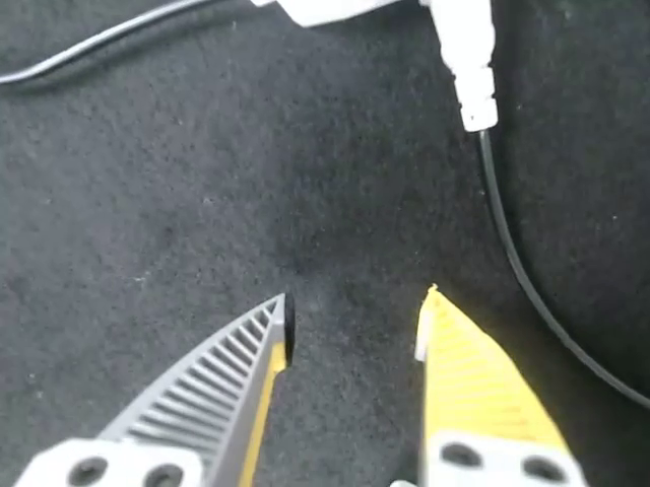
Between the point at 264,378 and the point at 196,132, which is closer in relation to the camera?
the point at 264,378

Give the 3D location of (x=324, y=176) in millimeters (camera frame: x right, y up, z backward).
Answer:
(3, 18, -131)

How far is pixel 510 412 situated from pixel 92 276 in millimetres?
119

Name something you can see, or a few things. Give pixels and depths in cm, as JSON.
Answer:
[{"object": "black cloth", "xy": [153, 203], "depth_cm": 13.6}]

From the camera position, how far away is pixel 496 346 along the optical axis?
0.102 metres

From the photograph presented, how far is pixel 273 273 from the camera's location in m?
0.137

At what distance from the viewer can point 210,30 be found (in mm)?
127

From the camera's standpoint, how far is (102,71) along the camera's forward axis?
131mm

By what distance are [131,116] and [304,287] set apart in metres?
0.070

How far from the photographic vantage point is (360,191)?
0.131m

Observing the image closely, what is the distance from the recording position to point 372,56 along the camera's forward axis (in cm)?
12.5

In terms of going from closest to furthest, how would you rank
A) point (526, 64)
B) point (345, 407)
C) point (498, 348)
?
point (498, 348)
point (526, 64)
point (345, 407)

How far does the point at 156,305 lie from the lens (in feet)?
0.463

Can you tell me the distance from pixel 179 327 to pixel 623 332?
12.9cm

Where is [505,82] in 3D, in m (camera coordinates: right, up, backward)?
(0.051, 0.041, -0.123)

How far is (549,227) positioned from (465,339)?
46mm

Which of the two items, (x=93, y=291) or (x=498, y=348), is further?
(x=93, y=291)

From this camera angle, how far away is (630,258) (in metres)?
0.128
